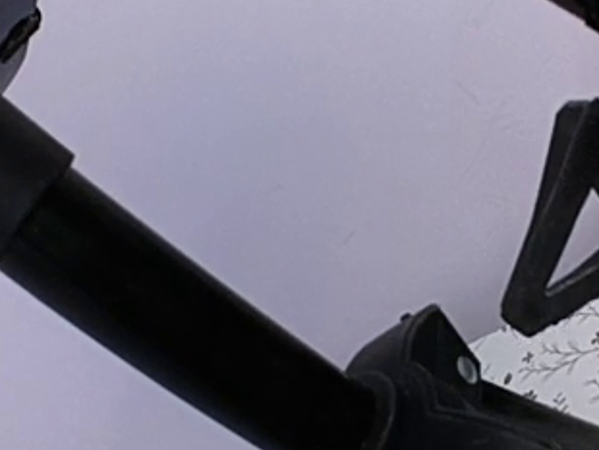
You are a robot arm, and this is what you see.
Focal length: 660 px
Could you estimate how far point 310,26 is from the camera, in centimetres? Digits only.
52.6
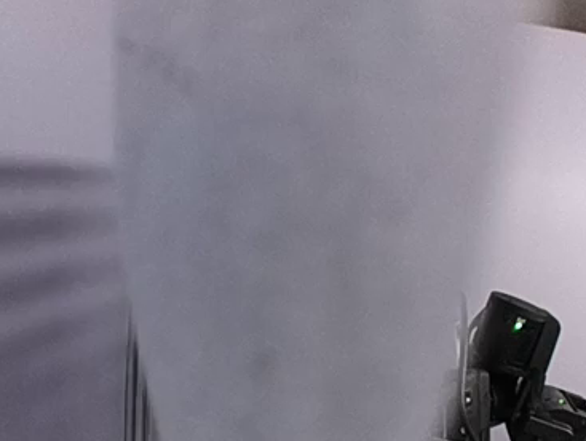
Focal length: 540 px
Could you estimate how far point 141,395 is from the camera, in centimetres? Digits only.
83.4
